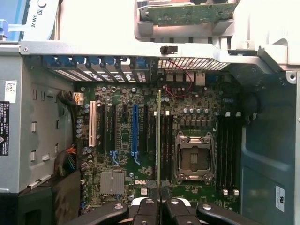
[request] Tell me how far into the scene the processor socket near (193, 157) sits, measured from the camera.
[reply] Close to 14.0 inches.
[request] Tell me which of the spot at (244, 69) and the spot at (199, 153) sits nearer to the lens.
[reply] The spot at (244, 69) is the nearer one.
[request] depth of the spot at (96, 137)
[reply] 13.9 inches.
